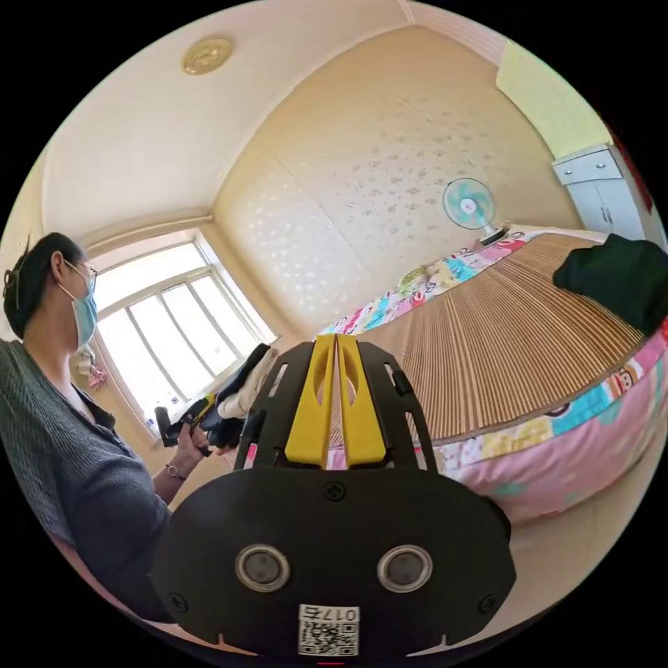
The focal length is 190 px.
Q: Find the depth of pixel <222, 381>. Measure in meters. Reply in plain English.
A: 1.81 metres.
